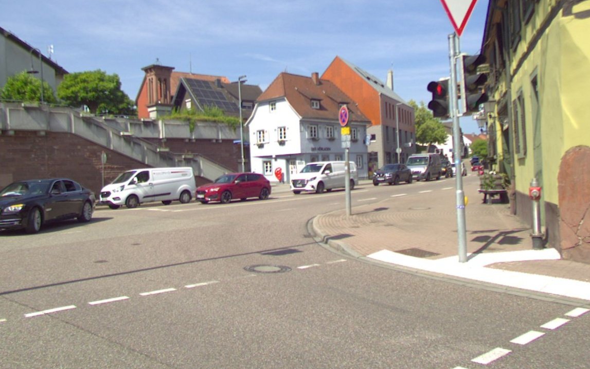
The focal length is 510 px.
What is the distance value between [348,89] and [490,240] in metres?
51.7

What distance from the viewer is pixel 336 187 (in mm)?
31541

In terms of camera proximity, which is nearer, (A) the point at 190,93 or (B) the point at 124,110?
(B) the point at 124,110

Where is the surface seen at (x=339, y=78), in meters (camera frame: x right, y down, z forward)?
(5.13, -12.26, 61.23)

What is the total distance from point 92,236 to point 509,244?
9.81 m

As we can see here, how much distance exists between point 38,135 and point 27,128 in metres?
0.76

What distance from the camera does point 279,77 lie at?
158ft

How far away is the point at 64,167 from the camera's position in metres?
27.0

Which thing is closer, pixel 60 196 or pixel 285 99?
pixel 60 196

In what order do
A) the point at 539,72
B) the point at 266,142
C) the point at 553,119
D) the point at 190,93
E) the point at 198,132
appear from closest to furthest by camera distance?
the point at 553,119 < the point at 539,72 < the point at 198,132 < the point at 266,142 < the point at 190,93

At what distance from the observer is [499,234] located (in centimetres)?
1136

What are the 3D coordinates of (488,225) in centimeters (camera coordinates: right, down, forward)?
(476, 96, 1312)

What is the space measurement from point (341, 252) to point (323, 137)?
37429 mm

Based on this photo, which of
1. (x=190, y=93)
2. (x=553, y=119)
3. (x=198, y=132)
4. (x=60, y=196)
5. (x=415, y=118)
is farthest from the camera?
(x=415, y=118)

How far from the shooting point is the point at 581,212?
794cm

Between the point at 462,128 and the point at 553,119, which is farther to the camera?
the point at 553,119

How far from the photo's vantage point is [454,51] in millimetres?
8493

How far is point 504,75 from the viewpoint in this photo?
17.0 m

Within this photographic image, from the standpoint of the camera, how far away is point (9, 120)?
2424 cm

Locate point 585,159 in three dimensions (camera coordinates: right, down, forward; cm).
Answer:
(418, -35, 778)

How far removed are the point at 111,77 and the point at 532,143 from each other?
1182 inches

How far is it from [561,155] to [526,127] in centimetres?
514

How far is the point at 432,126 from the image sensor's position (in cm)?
8135
